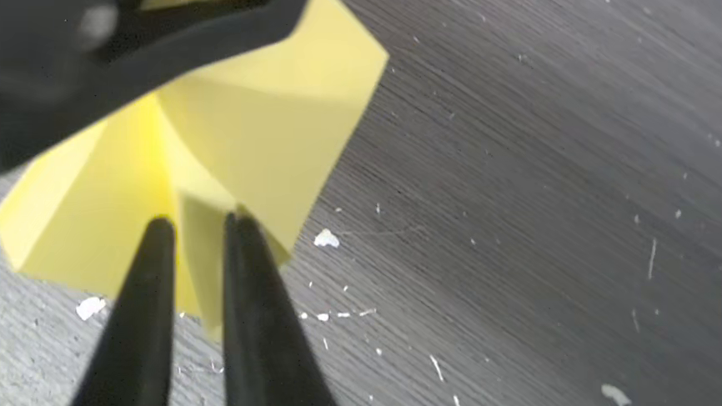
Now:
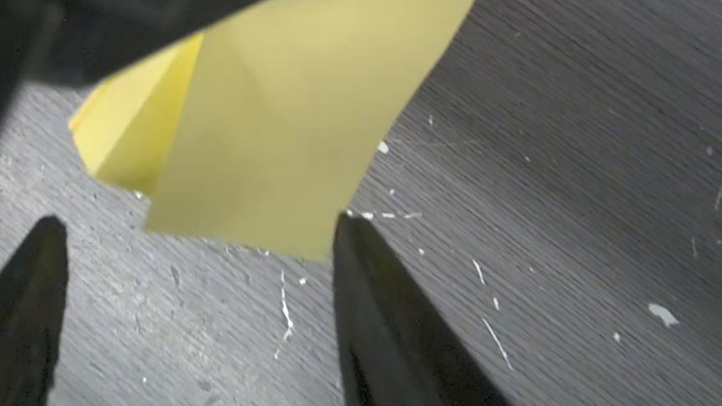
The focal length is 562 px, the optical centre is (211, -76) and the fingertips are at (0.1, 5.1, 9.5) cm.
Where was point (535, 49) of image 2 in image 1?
[470, 129]
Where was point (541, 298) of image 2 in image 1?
[500, 391]
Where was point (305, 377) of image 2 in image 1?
out of view
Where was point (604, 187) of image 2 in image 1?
[546, 264]
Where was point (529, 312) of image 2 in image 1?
out of view
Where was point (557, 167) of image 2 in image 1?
[501, 248]
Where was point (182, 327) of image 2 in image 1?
out of view
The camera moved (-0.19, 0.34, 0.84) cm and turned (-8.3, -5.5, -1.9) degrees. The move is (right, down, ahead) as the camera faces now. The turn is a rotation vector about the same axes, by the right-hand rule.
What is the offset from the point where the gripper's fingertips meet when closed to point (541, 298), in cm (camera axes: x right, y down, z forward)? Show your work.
Match in image 1: (500, 391)
Lens distortion: small, but non-square pixels can throw off triangulation
Depth by eye ~ 24.0 cm
Right of the camera ~ 14.2 cm
Down from the camera ~ 15.0 cm
From the fingertips = (right, down, depth) - fingertips = (14.2, 15.0, 24.0) - (0.1, 5.1, 9.5) = (14.1, 9.9, 14.5) cm
Between the fingers? no
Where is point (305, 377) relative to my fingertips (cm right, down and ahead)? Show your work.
Match in image 1: out of view, so can't triangulate
Depth by eye ~ 23.6 cm
Right of the camera ~ 4.0 cm
Down from the camera ~ 17.8 cm
From the fingertips = (right, down, depth) - fingertips = (4.0, 17.8, 23.6) - (0.1, 5.1, 9.5) = (3.9, 12.7, 14.1) cm
Between the fingers? no
